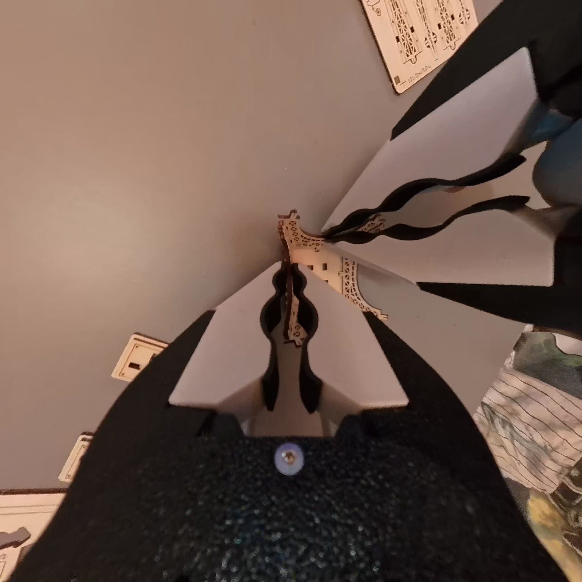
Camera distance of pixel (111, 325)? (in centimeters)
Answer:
Around 12.7 cm.
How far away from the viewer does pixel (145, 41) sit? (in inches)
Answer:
It's 4.5 in away.
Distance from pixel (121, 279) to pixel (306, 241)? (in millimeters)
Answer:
The distance is about 103 mm.
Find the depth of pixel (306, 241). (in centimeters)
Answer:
It's 15.1 cm away.
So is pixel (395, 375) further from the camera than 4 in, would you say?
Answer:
No.
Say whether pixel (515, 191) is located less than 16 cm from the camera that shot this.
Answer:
No.
